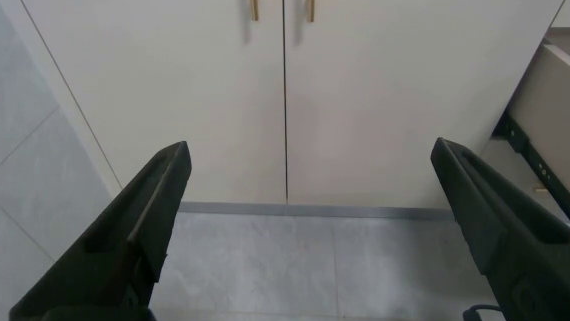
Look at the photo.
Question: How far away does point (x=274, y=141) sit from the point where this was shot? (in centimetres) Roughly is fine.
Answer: 71 centimetres

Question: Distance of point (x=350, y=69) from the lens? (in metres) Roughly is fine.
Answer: 0.58 metres

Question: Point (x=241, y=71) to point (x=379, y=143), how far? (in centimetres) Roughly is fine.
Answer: 32 centimetres

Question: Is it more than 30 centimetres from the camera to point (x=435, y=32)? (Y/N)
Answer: Y

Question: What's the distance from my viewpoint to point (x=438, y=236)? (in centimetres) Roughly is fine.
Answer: 90 centimetres

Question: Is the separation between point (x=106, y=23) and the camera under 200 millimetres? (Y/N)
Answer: N

